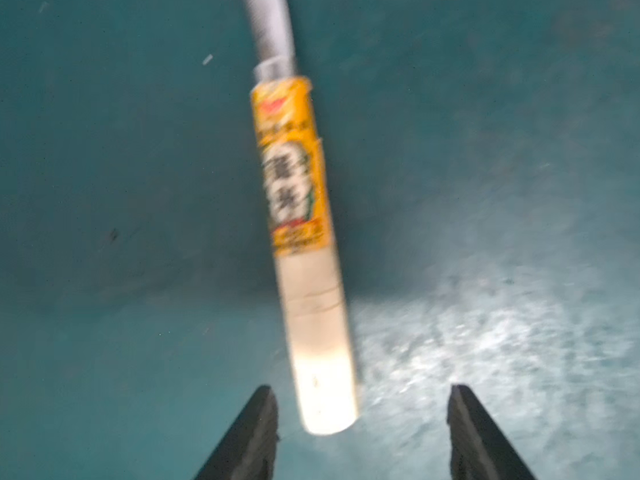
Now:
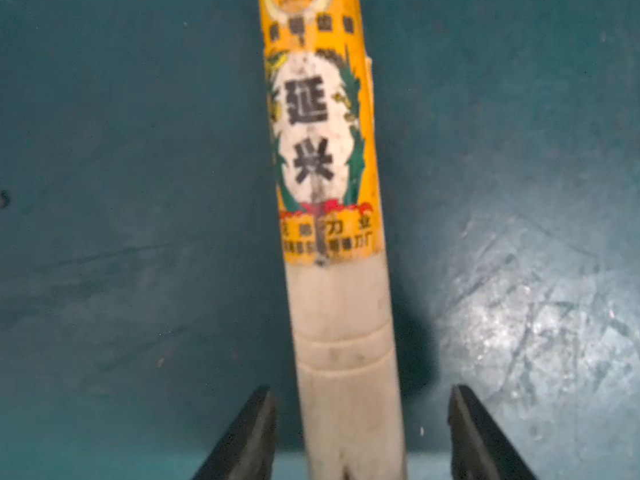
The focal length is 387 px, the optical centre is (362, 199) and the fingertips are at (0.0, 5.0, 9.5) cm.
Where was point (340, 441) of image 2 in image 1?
[310, 357]
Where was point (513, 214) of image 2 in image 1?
[415, 222]
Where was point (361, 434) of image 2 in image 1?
[323, 351]
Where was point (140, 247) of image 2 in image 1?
[192, 258]
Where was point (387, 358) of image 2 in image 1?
[338, 307]
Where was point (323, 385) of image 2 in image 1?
[299, 324]
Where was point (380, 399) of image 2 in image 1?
[334, 331]
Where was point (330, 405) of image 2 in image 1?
[303, 336]
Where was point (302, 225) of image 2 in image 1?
[283, 233]
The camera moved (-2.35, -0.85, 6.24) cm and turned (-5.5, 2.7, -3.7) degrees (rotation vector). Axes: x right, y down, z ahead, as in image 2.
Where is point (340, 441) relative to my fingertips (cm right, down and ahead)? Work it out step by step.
In image 1: (310, 357)
Lens distortion: small
With the camera's turn undone = (310, 357) rotated by (5.5, -2.7, 3.7) degrees = (285, 312)
Shift in y = 312 - 441 = -129 px
Pixels from centre = 312 - 199 = 113 px
Depth = (focal length × move down - pixels from centre × move ahead) / shift = (387 × (-0.85) - 113 × 6.24) / (-129) = (-328.95 - 705.12) / (-129) = -1034.07 / (-129) = 8.0 cm
Right of the camera ≈ -0.5 cm
Down from the camera ≈ 4.7 cm
Offset = (right, down, depth) - fingertips = (-0.5, 4.7, 8.0) - (0.0, 5.0, 9.5) = (-0.5, -0.3, -1.5) cm
Between the fingers? maybe
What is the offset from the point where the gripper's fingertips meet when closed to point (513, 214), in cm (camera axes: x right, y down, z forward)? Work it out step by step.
In image 1: (415, 222)
Lens distortion: small
With the camera's turn undone = (415, 222) rotated by (5.5, -2.7, 3.7) degrees = (396, 188)
Shift in x = 396 - 513 = -117 px
Pixels from centre = 396 - 362 = 34 px
Depth = (focal length × move right - pixels from centre × move ahead) / shift = (387 × (-2.35) - 34 × 6.24) / (-117) = (-909.45 - 212.16) / (-117) = -1121.61 / (-117) = 9.6 cm
Right of the camera = (x - centre x) × depth / focal length = (513 - 362) × 9.6 / 387 = 3.7 cm
Down from the camera = (y - centre y) × depth / focal length = (214 - 199) × 9.6 / 387 = 0.4 cm
Offset = (right, down, depth) - fingertips = (3.7, 0.4, 9.6) - (0.0, 5.0, 9.5) = (3.7, -4.6, 0.1) cm
Between the fingers? no
